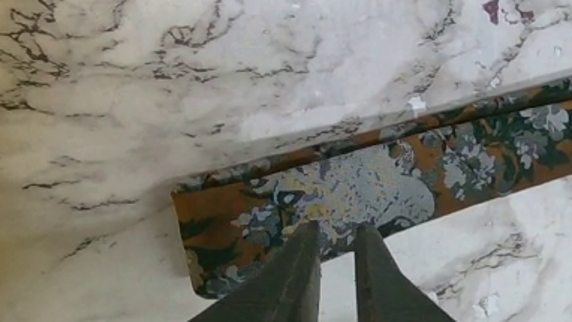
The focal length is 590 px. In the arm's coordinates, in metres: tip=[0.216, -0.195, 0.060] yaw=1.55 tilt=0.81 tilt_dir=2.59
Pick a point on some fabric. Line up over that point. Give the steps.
Fabric: at (400, 177)
Spot straight below the gripper: (295, 209)
Offset right in the picture ≈ 0.037 m
Offset up in the picture ≈ 0.006 m
Picture right, in the arm's axes = (cos(yaw), sin(yaw)) = (cos(1.55), sin(1.55)) = (0.021, 1.000)
Picture up, in the arm's axes = (-sin(yaw), cos(yaw)) = (-1.000, 0.021)
Move = offset right × picture right + offset up × picture up = 0.037 × (0.021, 1.000) + 0.006 × (-1.000, 0.021) = (-0.005, 0.037) m
New position = tip + move = (0.216, -0.195) + (-0.005, 0.037) = (0.211, -0.158) m
Distance to move = √((-0.005)² + 0.037²) = 0.037 m
Already lined up (within 0.02 m)? 0.037 ≥ 0.02, so no
